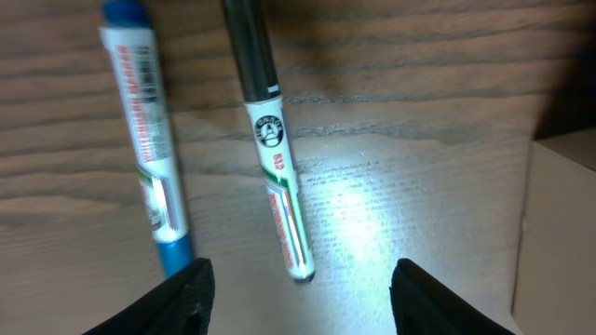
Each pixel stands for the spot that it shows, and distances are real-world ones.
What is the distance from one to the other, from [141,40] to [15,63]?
2.33 inches

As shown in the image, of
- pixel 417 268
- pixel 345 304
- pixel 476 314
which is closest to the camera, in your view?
pixel 476 314

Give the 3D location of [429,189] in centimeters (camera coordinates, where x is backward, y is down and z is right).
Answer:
(-15.4, 1.1, 6.6)

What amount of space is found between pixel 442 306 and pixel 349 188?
90 millimetres

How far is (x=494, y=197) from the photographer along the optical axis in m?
0.16

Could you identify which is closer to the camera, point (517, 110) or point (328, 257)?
point (517, 110)

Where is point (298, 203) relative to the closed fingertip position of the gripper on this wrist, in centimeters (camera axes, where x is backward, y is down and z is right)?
(-4.4, -1.8, 0.0)

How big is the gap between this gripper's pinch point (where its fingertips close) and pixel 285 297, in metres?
0.10

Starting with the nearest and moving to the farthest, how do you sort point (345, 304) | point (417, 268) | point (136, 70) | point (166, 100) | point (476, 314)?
point (476, 314)
point (417, 268)
point (136, 70)
point (166, 100)
point (345, 304)

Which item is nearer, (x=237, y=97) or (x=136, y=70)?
(x=136, y=70)

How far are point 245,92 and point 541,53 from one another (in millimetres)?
126

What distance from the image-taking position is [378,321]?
0.20 meters

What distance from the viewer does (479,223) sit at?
0.544 ft

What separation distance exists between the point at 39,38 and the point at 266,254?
13.8cm

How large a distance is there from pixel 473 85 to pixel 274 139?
0.297 ft

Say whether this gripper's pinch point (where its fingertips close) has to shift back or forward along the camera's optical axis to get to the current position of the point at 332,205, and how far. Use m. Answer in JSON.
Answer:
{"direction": "forward", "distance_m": 0.060}

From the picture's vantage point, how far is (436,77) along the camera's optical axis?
5.10 inches

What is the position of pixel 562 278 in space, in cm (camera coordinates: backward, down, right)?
(-14.6, 5.4, 12.8)

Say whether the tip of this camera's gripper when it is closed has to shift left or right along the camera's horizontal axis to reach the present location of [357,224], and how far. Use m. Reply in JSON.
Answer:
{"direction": "right", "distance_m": 0.031}

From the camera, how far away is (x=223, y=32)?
0.12 metres

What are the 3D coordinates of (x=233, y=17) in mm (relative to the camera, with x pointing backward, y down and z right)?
(-106, -53, -23)

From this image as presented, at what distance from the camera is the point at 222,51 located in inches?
4.73

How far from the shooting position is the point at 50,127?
0.13 meters

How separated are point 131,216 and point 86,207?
2.2 centimetres

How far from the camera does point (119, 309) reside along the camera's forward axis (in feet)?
0.60

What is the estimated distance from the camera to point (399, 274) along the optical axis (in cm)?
8.8
